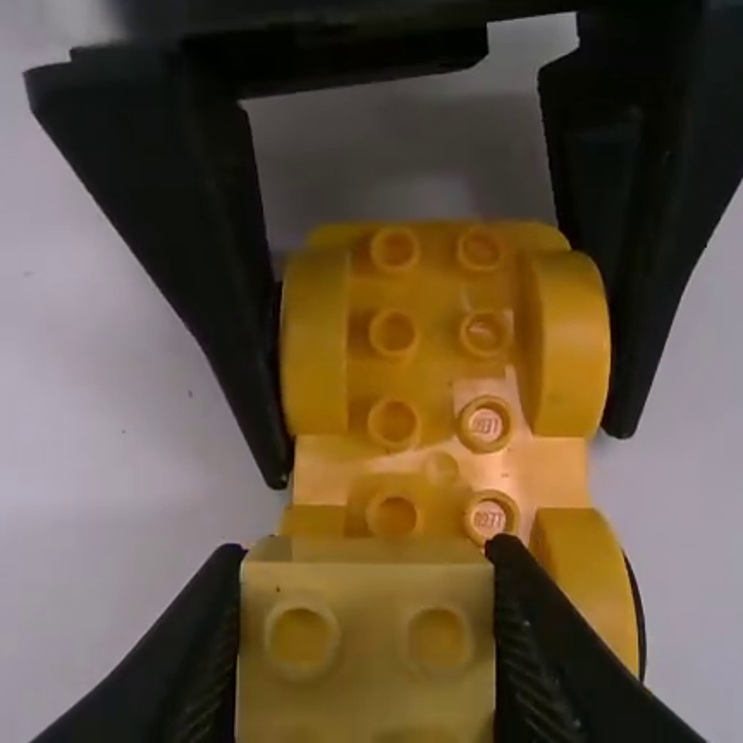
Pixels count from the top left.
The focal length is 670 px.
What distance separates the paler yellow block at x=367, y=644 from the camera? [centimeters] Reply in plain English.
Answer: Seen from the camera, the paler yellow block at x=367, y=644 lies at a depth of 8.5cm.
